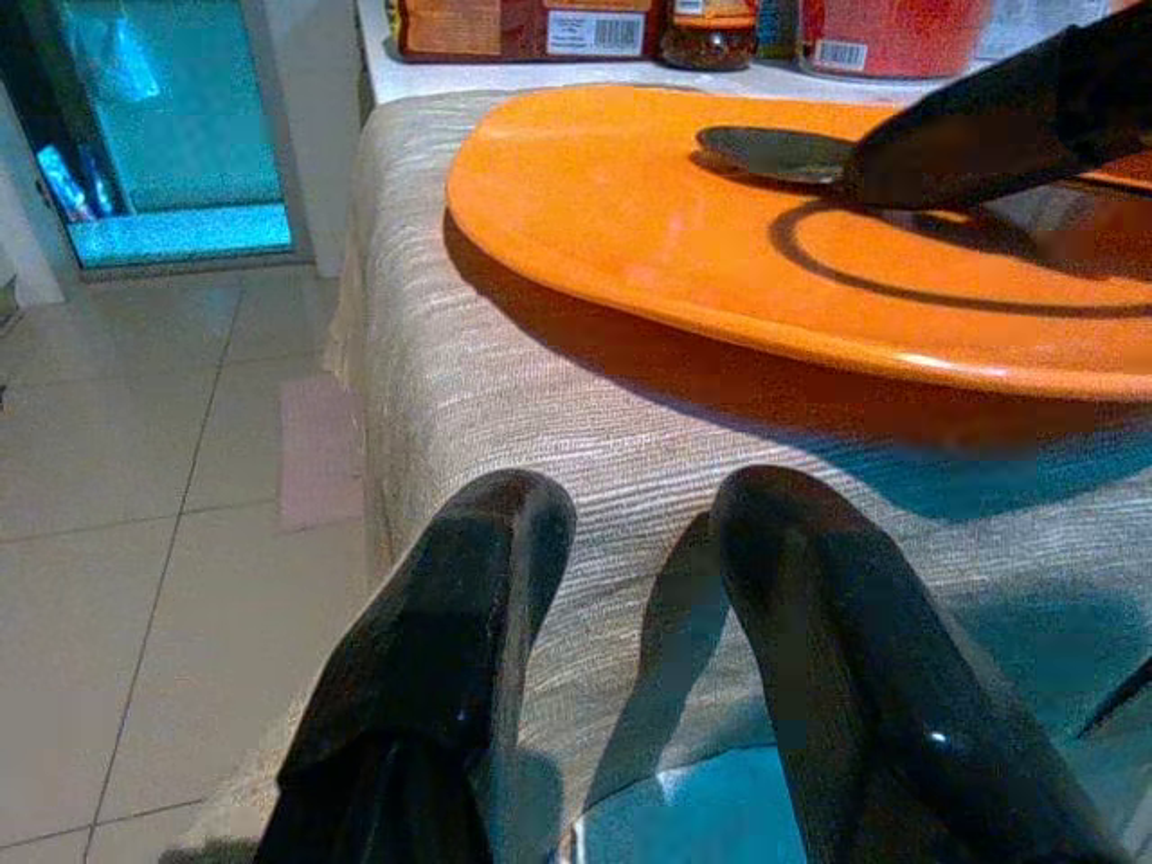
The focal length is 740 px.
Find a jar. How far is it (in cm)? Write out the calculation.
Pixel: (710, 35)
Endpoints: (665, 35), (755, 35)
Size in the image = 755 - 665 = 90 px
Actual size: about 5.6 cm
Distance = focal length * actual size / size in the image = 740 * 5.6 / 90 = 46.0 cm
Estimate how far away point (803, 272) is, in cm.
16.0
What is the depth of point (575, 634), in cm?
11.3
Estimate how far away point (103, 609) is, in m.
0.937
